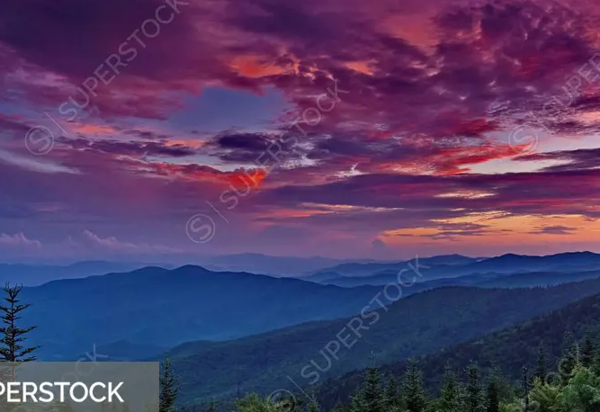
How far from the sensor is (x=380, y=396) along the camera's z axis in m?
35.4

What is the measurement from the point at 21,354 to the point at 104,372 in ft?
59.1

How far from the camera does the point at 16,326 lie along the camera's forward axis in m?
21.3

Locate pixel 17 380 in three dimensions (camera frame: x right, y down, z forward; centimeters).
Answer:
(-1013, 633, 2007)

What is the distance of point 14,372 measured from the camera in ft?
64.9

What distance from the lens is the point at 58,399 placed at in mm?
38740

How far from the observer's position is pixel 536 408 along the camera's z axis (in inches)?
1719

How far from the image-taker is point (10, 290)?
1995 centimetres

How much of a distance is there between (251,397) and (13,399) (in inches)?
1844

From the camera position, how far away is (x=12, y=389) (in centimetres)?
1975

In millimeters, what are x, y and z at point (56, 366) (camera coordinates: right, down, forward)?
(-14574, 9686, 33240)

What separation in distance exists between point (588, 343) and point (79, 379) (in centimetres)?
6299

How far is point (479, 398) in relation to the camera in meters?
41.2

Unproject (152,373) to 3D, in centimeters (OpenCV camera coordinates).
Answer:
(-1091, 1259, 4066)

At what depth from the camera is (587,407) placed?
3894 centimetres
